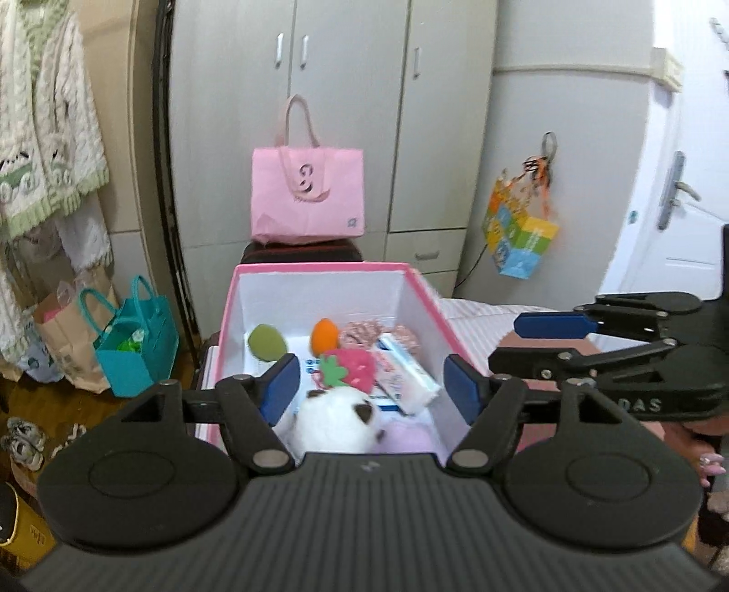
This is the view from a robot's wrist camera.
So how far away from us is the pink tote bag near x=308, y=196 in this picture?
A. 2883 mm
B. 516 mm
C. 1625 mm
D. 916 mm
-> D
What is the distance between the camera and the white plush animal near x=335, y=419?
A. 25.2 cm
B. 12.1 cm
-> A
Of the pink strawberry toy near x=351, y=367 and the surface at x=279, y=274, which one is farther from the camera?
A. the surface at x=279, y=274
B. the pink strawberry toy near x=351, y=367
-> A
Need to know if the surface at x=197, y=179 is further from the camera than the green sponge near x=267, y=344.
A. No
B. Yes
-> B
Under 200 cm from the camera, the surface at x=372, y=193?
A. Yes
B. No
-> A
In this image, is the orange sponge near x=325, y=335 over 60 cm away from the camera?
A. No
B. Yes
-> A
